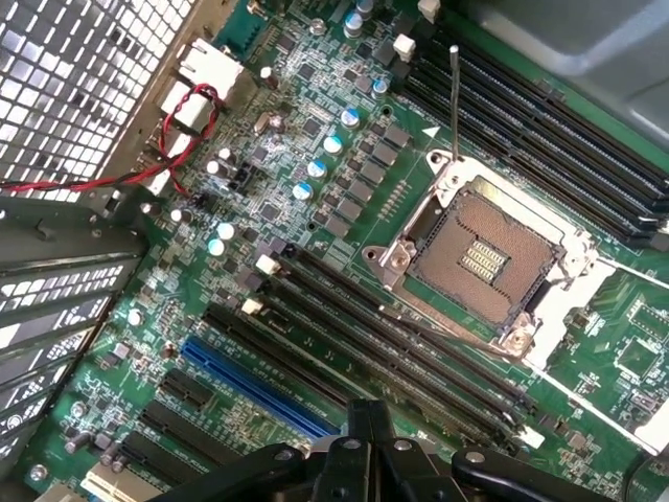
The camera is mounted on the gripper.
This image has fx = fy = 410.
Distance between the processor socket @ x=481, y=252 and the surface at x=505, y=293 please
0.023 m

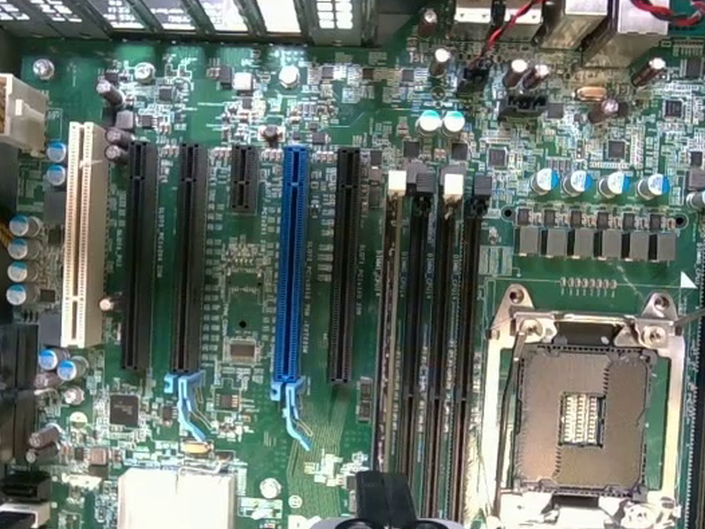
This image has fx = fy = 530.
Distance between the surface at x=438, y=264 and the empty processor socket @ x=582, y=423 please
0.085 m

